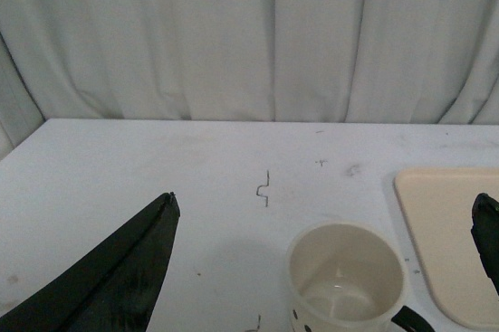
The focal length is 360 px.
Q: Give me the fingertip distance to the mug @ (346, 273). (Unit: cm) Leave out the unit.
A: 28
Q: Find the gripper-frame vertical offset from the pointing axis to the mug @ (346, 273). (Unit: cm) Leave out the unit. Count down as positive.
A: 23
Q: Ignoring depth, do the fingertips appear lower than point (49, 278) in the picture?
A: no
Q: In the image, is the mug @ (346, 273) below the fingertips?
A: yes
